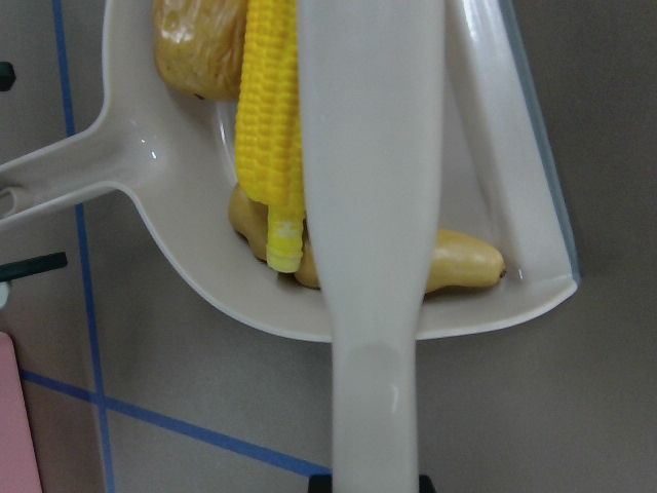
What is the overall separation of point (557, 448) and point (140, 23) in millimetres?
264

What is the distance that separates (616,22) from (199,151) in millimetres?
189

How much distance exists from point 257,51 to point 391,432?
144 mm

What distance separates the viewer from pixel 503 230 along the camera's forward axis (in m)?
0.201

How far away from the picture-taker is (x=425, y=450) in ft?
0.785

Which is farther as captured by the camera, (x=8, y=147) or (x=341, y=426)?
(x=8, y=147)

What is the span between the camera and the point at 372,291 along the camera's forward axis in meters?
0.119

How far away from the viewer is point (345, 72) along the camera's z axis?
11.3 cm

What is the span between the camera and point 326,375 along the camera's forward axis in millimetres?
263

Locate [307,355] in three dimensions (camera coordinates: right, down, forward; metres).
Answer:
(-0.013, 0.062, 0.267)

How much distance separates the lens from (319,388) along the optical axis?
10.48 inches

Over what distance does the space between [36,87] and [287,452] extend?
0.321 meters

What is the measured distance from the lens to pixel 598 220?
18.6cm

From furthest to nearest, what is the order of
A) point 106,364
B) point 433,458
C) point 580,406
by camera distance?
1. point 106,364
2. point 433,458
3. point 580,406

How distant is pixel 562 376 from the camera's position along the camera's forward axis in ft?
0.661

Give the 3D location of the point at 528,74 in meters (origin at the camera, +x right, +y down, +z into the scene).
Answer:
(0.079, -0.068, 0.189)

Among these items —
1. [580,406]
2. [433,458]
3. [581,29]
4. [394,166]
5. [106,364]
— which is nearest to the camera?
[394,166]

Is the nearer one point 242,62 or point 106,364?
point 242,62

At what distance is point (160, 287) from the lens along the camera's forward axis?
320 millimetres

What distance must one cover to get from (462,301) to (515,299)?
21 mm

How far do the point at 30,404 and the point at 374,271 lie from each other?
1.486 feet

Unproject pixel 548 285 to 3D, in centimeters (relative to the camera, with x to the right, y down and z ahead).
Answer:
(8.9, 1.6, 19.4)

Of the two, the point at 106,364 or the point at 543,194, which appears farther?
the point at 106,364
